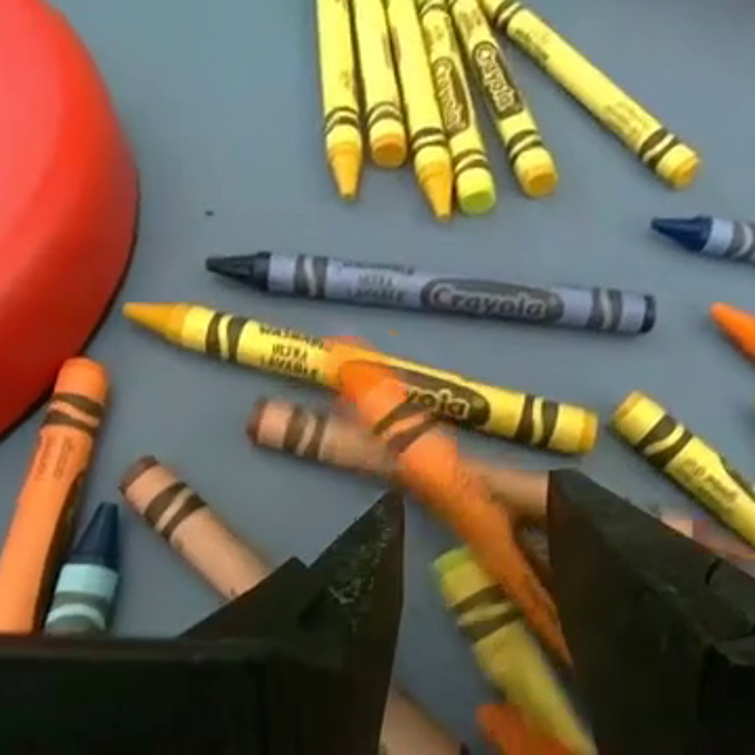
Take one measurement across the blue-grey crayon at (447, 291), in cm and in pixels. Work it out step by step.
Real size ≈ 9.3 cm
Edges: (206, 265), (656, 315)
Apparent size = sqrt((656 - 206)^2 + (315 - 265)^2) = 453 px
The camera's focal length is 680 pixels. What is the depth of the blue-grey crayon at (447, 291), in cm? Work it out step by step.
Depth = focal length * real size / apparent size = 680 * 9.3 / 453 = 14.0 cm
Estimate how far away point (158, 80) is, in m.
0.17
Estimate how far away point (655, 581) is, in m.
0.07
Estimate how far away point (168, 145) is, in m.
0.16
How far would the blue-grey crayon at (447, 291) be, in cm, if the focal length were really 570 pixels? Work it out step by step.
Depth = focal length * real size / apparent size = 570 * 9.3 / 453 = 11.7 cm
